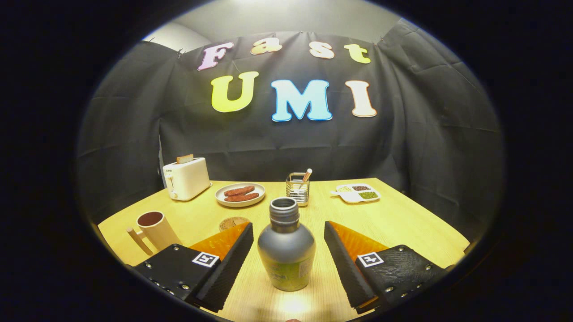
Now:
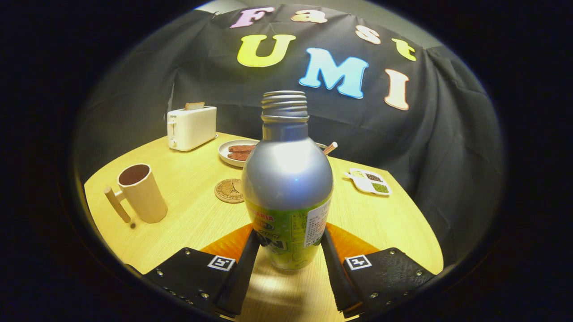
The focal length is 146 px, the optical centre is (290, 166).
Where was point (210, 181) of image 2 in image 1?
[213, 222]
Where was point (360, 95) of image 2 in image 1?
[329, 116]
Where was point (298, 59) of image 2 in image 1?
[266, 96]
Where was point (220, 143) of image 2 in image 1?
[215, 190]
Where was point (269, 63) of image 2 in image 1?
[241, 105]
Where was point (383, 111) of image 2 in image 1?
[355, 124]
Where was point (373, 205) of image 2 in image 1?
[365, 212]
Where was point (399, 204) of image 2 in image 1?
[393, 204]
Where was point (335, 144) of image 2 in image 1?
[310, 170]
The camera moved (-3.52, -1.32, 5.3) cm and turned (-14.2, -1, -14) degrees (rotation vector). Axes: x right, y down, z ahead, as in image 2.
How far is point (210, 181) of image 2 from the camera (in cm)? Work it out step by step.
Same point in image 1: (213, 222)
Lens distortion: too large to triangulate
Depth ≈ 33.6 cm
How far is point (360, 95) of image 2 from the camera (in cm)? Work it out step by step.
Same point in image 1: (329, 116)
Lens distortion: too large to triangulate
Depth ≈ 56.5 cm
